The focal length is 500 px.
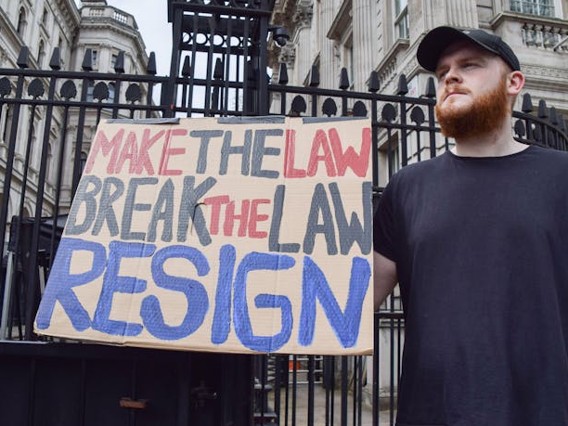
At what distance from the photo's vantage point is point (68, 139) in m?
32.4

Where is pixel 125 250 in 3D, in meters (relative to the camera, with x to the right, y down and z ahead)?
(-0.66, 0.16, 2.11)

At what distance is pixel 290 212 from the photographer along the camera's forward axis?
6.99ft

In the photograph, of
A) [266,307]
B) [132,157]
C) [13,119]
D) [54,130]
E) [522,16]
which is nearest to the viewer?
[266,307]

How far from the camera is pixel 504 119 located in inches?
72.1

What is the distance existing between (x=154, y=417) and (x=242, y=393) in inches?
16.4

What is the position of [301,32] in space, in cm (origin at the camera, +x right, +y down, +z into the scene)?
(71, -753, 2090)

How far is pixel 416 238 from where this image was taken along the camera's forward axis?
1.83m

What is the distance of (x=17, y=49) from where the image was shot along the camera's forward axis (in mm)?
25131

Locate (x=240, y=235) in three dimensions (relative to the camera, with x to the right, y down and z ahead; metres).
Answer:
(-0.18, 0.09, 2.10)

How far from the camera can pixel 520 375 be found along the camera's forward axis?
1562 mm

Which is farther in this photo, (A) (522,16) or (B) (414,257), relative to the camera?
(A) (522,16)

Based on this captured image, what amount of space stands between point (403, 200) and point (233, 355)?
1.08 m

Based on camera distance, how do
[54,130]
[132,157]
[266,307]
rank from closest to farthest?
[266,307], [132,157], [54,130]

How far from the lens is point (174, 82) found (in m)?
3.06

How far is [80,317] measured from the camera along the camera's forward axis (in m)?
1.98

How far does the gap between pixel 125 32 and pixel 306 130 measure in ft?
131

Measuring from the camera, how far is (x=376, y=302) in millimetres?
2099

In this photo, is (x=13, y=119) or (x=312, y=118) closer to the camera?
(x=312, y=118)

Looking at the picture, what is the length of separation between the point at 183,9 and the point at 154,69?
22.5 inches

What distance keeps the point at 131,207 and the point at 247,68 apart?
4.15 feet

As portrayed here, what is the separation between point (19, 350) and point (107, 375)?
0.40m

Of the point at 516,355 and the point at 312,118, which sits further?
the point at 312,118
